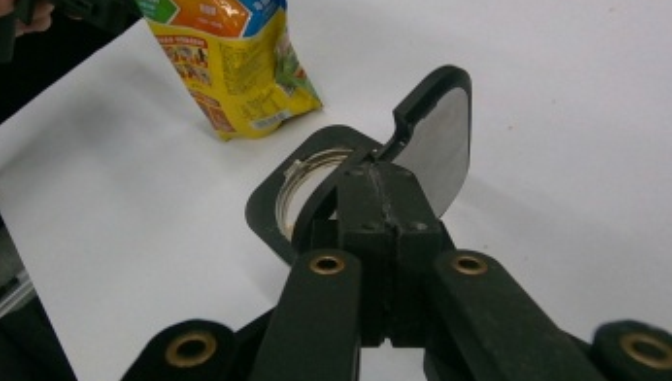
distance camera the point at (101, 236)
[cm] Roughly is fine.

35 cm

distance from the point at (171, 24) to the point at (0, 243), in cm? Roughly is fine.

152 cm

Find which of the point at (294, 76) and the point at (544, 107) lies farther from the camera.

the point at (294, 76)

distance camera the point at (612, 82)
[cm] Roughly is fine.

28 cm

Please compute the straight-line distance between the point at (101, 236) and the point at (612, 82). [cm] Roughly is fine.

40 cm

From where the camera stands, is the point at (469, 10) or the point at (0, 243) closer?

the point at (469, 10)

